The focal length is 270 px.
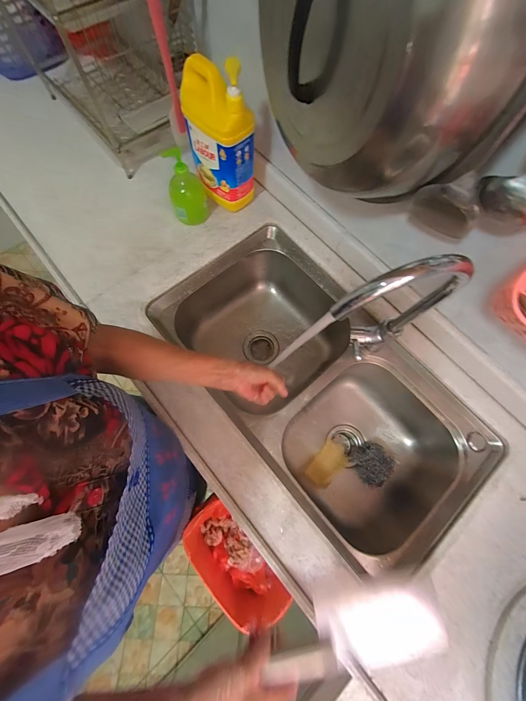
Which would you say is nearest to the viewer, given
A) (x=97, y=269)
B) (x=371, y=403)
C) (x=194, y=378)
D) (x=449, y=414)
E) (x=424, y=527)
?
(x=194, y=378)

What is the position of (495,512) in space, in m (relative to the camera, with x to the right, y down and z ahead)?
(0.445, 0.310, 0.507)

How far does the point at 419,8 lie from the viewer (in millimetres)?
242

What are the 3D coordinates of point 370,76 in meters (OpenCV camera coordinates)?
(0.113, -0.287, 0.278)

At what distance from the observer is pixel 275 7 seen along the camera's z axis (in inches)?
13.25

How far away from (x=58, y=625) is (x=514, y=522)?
2.329ft

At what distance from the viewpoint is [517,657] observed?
42.8 cm

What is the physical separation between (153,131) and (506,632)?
1.277 m

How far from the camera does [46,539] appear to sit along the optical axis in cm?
15.6

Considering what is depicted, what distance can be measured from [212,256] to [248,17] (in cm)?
47.5

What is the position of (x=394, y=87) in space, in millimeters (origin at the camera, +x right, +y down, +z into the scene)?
(134, -269, 271)

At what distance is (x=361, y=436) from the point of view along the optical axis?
2.403 feet

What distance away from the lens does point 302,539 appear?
1.578 ft

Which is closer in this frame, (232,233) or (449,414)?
(449,414)

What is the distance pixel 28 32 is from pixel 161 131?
51.8cm

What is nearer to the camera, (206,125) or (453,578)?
(453,578)

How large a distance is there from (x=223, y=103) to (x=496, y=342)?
0.681 meters

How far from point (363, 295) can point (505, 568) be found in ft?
1.903

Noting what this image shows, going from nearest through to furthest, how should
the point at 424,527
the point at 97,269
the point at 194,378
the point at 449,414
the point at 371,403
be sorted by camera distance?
the point at 194,378, the point at 424,527, the point at 449,414, the point at 97,269, the point at 371,403

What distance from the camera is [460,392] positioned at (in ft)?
1.895

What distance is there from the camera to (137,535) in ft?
0.799

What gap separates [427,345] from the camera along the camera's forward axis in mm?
598

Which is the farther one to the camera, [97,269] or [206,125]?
[97,269]
